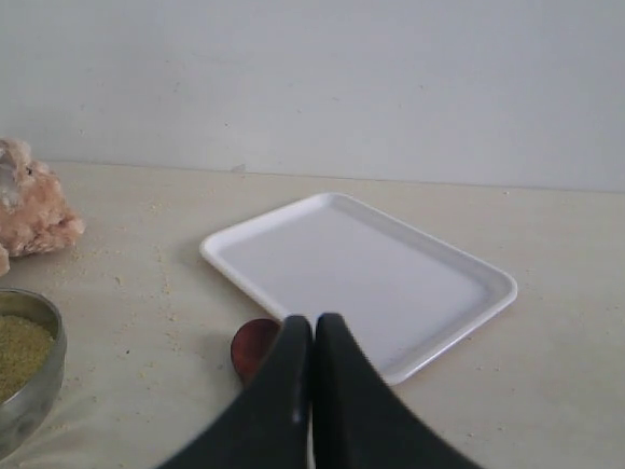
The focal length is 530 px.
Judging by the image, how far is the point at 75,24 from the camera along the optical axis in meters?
0.648

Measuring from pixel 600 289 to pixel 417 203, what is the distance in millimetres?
219

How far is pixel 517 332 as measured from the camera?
43.3 cm

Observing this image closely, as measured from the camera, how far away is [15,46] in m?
0.677

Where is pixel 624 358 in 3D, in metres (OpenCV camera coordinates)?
(0.235, 0.093, 0.407)

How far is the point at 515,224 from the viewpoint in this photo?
583 mm

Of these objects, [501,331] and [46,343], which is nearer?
[46,343]

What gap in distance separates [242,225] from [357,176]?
0.642 feet

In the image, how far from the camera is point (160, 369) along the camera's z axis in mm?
404

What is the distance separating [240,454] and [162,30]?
2.137 ft

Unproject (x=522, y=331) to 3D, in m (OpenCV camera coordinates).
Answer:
(0.169, 0.078, 0.435)

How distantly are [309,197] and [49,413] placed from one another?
1.132 ft

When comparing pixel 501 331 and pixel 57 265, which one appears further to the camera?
pixel 57 265

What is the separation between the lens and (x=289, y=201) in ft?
2.107

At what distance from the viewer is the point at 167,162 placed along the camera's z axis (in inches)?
28.78

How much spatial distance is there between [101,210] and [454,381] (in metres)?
0.442

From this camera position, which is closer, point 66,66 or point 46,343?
point 46,343

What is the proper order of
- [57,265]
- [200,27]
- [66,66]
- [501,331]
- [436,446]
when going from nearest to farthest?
[436,446] → [501,331] → [57,265] → [200,27] → [66,66]

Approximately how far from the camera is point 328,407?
85mm

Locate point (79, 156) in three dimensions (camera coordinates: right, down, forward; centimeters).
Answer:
(-32.8, -11.0, 75.1)

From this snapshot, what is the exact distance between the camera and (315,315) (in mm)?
451

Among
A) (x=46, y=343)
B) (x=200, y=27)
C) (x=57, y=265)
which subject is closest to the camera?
(x=46, y=343)

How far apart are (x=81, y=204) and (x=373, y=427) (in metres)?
0.636
